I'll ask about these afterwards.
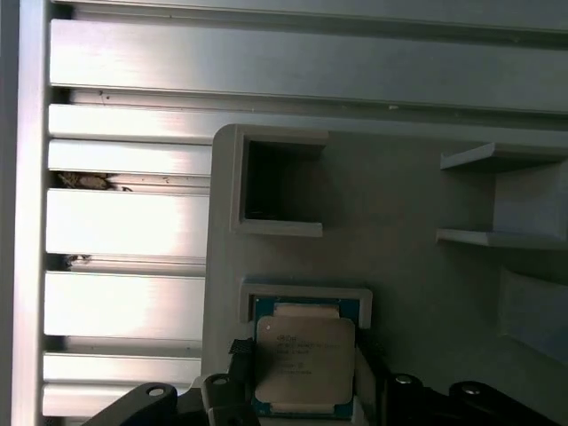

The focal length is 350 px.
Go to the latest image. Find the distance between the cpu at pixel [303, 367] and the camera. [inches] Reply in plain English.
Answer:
Its depth is about 5.7 in.
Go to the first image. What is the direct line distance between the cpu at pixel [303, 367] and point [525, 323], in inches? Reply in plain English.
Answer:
They're about 3.9 in apart.
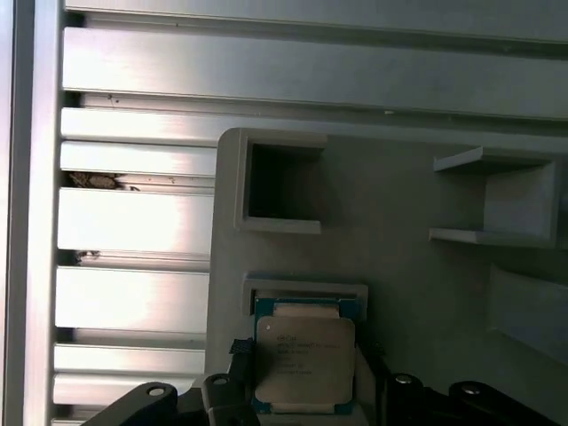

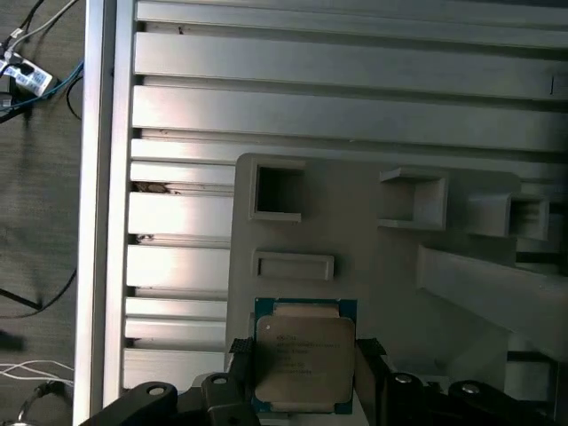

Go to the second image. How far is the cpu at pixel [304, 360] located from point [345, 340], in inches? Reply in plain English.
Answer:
The distance is about 0.7 in.
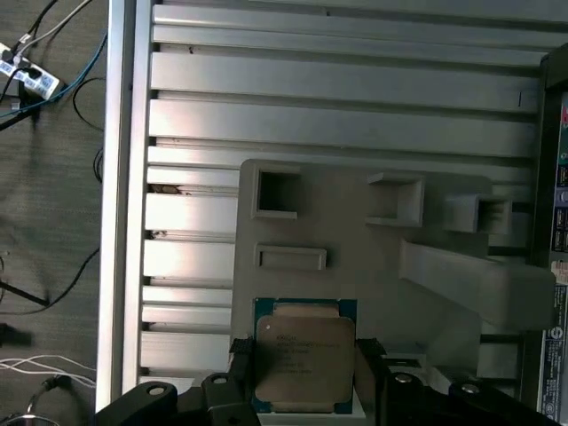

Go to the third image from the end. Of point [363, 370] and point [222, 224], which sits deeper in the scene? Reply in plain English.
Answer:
That's point [222, 224].
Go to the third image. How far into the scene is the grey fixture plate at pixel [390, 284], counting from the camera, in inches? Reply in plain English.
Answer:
About 10.3 in from the camera.
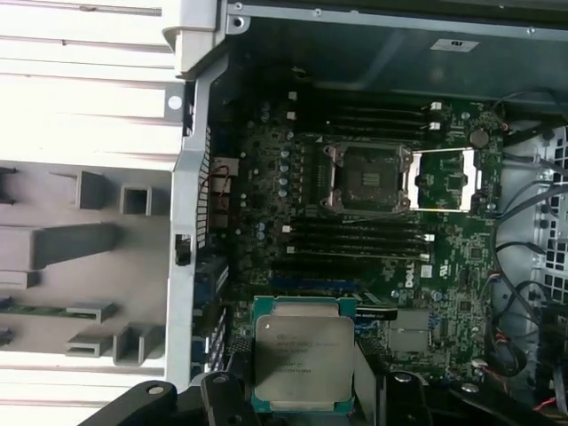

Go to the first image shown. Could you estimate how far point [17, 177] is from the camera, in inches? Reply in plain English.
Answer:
6.5 in or so.
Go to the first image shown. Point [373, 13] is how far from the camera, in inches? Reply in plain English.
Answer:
About 6.6 in.
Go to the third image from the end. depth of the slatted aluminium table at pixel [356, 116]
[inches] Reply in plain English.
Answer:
10.4 in from the camera.
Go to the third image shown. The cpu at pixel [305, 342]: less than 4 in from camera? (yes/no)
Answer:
no
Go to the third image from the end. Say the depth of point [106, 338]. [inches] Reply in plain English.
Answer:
It's 10.4 in away.
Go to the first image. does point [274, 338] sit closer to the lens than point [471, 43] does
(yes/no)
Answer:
yes
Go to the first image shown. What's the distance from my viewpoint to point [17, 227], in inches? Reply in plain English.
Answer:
About 6.5 in from the camera.
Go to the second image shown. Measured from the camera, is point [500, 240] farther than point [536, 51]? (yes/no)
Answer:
no
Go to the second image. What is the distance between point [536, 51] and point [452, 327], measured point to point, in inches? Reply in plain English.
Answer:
It's about 5.9 in.
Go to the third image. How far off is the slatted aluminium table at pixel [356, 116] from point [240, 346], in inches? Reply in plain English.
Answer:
Roughly 7.5 in in a straight line.
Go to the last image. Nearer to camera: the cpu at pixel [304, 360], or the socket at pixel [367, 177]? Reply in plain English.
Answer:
The cpu, by the look of it.
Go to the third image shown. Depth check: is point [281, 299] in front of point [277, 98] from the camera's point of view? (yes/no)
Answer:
yes
